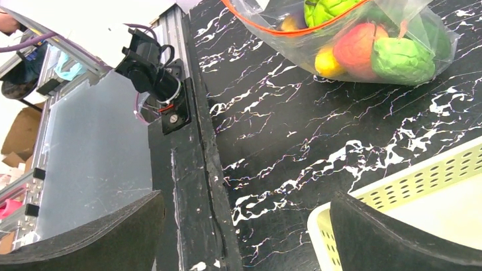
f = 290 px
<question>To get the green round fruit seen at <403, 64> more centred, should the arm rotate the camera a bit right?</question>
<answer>Yes.</answer>
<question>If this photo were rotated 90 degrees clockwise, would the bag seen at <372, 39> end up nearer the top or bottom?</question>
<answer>Bottom.</answer>
